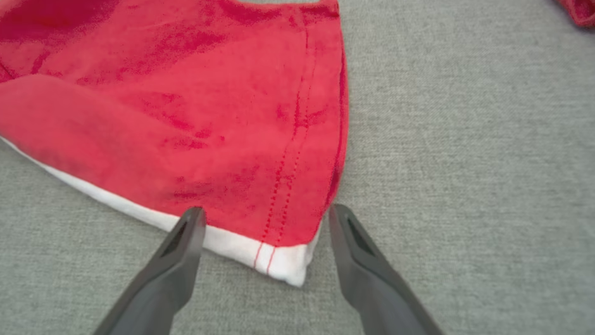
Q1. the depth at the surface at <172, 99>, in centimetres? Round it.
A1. 15 cm.

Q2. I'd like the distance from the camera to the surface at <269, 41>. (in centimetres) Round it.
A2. 17 cm.

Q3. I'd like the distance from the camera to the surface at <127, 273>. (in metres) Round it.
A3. 0.11 m.

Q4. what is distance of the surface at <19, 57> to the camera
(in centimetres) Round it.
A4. 17 cm.

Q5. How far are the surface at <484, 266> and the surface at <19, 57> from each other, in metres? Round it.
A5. 0.25 m.

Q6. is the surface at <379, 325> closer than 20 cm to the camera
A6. Yes.

